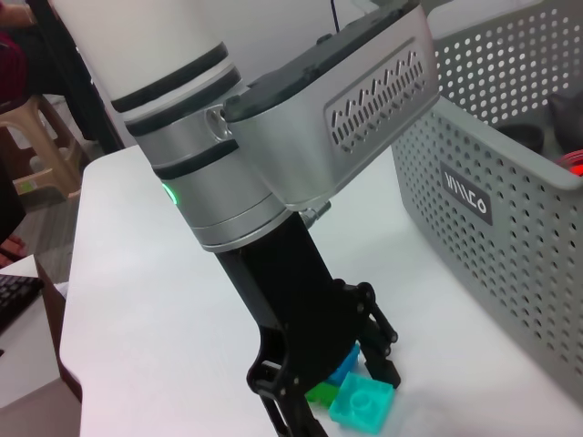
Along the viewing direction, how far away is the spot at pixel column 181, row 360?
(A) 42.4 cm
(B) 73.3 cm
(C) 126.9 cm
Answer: (A)
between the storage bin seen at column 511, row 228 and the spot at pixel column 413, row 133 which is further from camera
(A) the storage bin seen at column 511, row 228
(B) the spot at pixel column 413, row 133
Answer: (B)
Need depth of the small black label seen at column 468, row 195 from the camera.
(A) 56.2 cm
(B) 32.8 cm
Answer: (B)
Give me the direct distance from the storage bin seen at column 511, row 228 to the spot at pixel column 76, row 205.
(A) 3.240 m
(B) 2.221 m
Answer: (B)
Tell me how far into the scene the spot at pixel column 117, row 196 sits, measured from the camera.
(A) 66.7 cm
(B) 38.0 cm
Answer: (A)
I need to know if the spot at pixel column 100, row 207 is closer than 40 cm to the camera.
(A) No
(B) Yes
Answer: (A)
